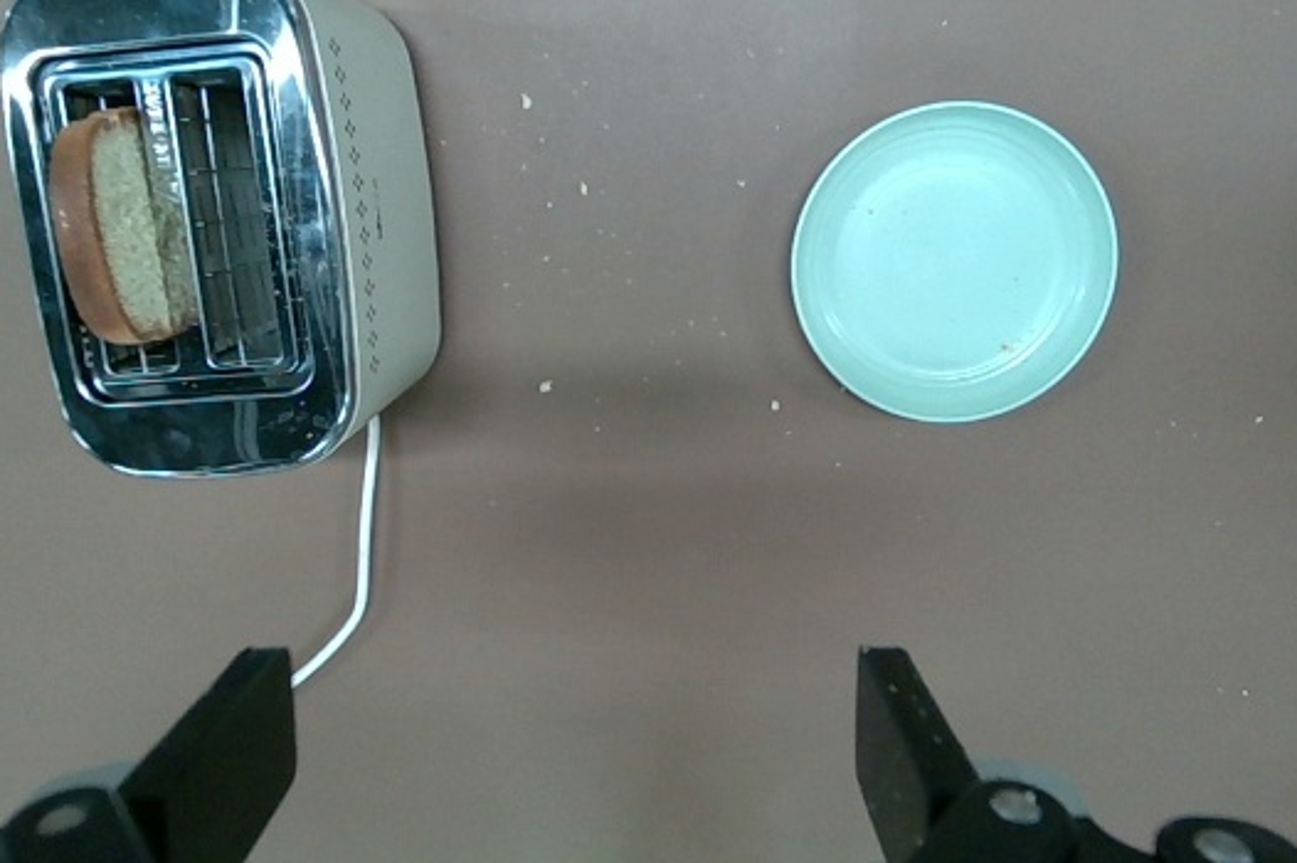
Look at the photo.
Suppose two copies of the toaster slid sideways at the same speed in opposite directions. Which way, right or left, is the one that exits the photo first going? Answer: left
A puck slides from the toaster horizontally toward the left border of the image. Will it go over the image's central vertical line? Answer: no
